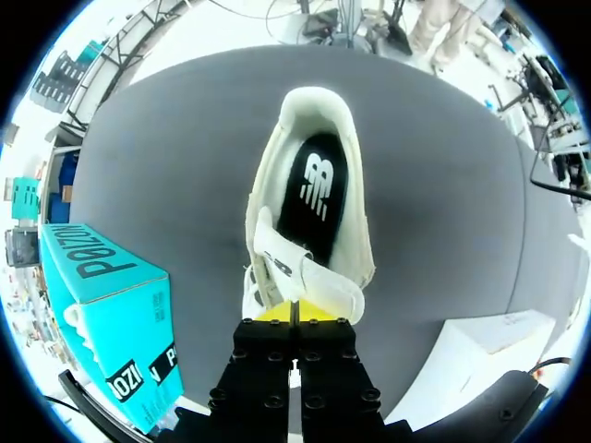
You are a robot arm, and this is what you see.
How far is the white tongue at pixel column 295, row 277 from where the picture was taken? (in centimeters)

About 11.9 cm.

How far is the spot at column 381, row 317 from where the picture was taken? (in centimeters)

About 20.4 cm.

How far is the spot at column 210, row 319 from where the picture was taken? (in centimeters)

About 22.9 cm.

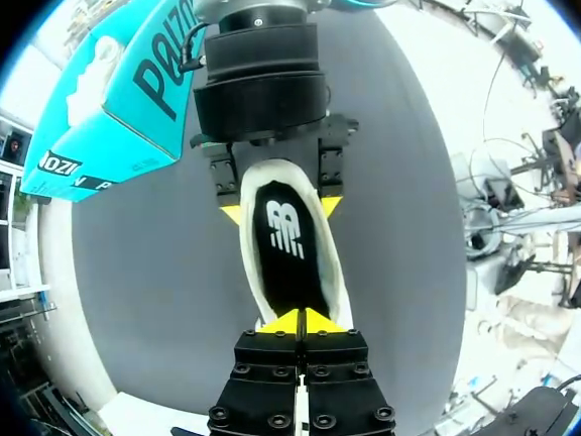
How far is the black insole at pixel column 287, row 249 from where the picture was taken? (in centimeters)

About 20.7 cm.

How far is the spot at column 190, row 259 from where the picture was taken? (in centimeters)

About 24.8 cm.

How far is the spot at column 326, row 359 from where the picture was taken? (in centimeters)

About 6.8 cm.

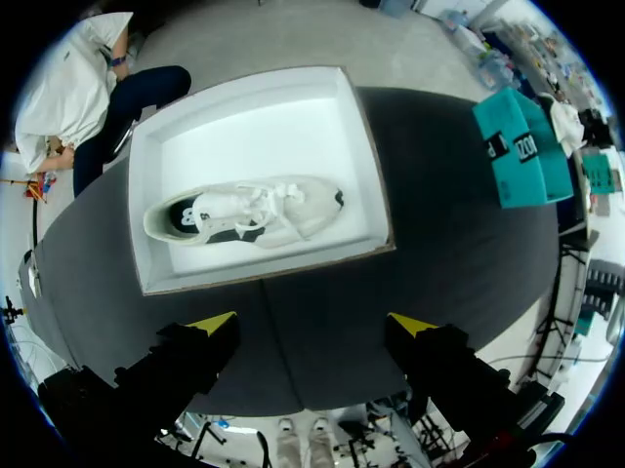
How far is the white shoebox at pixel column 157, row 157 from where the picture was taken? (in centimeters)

About 30.0 cm.

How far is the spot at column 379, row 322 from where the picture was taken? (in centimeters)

About 35.9 cm.

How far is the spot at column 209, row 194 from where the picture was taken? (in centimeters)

About 24.3 cm.

